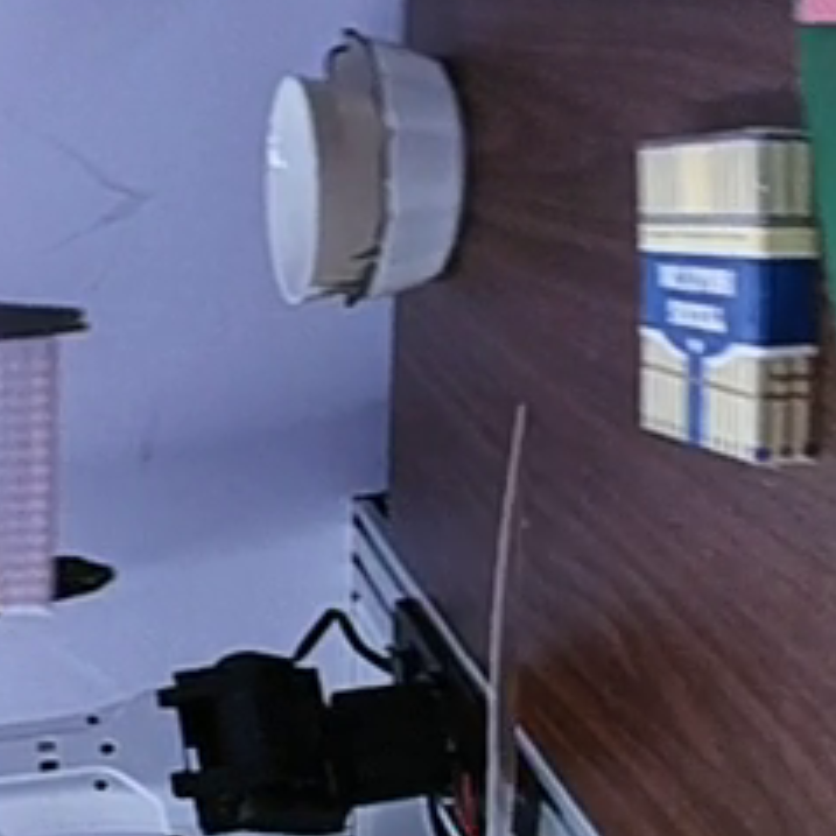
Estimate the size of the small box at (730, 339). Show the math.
Real size ≈ 8.9 cm
Opposite edges: (727, 134), (732, 456)
Apparent size = √((732 - 727)² + (456 - 134)²) = 322 px
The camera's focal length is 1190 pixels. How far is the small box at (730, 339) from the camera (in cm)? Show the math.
Depth = focal length · real size / apparent size = 1190 · 8.9 / 322 = 32.9 cm
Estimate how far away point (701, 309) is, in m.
0.338
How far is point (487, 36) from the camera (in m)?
0.537
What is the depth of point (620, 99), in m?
0.419
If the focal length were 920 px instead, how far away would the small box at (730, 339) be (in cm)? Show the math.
Depth = focal length · real size / apparent size = 920 · 8.9 / 322 = 25.4 cm
